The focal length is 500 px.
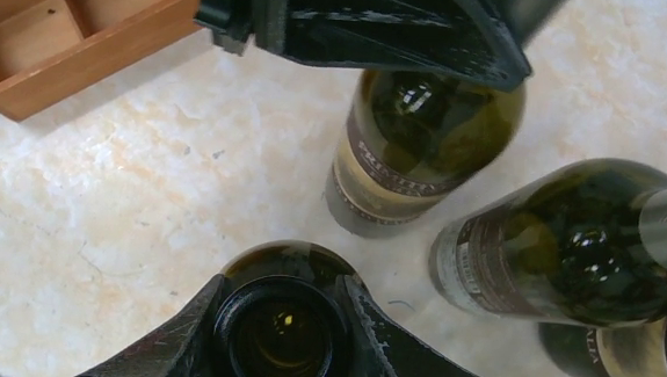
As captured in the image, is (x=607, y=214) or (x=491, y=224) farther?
(x=491, y=224)

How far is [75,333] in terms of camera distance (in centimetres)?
37.1

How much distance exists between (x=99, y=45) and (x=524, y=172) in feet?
1.140

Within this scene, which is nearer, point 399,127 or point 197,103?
point 399,127

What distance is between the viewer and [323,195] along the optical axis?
40.4 cm

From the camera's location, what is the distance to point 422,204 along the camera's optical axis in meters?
0.277

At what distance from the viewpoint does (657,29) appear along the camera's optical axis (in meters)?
0.448

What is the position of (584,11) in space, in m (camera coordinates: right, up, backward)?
(0.213, 0.151, -0.448)

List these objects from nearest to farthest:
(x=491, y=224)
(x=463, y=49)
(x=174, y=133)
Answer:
(x=463, y=49) < (x=491, y=224) < (x=174, y=133)

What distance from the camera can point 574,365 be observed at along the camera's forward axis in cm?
34.5

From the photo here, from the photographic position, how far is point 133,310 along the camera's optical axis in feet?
1.237

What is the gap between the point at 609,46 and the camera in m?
0.443

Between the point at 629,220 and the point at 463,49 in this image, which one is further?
the point at 629,220

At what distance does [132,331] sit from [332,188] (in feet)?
0.624

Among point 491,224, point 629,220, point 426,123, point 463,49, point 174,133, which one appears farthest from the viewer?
point 174,133

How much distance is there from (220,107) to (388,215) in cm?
18.6

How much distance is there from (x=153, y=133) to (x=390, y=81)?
25.8 centimetres

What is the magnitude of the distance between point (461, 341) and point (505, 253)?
16.8cm

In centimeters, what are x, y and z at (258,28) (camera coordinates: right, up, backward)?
(-2.3, 4.9, -15.5)

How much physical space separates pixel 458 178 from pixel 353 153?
5.8cm

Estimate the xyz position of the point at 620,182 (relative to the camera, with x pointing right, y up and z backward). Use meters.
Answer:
(0.110, 0.002, -0.200)

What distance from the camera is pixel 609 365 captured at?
29.6cm

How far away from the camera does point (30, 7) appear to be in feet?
1.371
